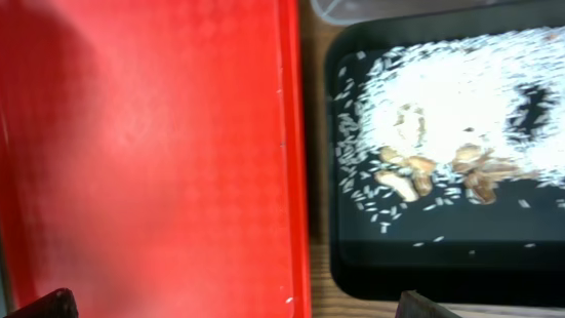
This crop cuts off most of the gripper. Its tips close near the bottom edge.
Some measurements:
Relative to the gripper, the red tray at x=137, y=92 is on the left.
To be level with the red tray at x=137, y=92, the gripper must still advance 22.3 cm.
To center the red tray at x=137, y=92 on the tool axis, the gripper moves 8.6 cm to the left and 2.3 cm up.
